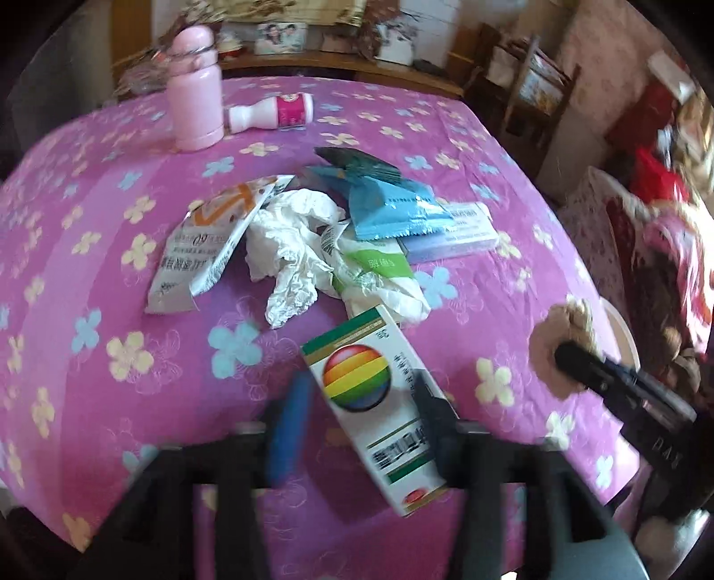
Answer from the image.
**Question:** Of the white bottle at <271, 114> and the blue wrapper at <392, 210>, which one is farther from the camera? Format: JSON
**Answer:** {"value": "white bottle"}

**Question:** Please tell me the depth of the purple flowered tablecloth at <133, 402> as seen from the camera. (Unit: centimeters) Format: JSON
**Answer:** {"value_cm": 12}

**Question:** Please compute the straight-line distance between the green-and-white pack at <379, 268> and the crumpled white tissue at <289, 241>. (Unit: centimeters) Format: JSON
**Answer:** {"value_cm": 6}

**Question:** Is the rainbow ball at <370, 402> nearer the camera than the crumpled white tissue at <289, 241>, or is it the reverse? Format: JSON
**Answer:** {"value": "rainbow ball"}

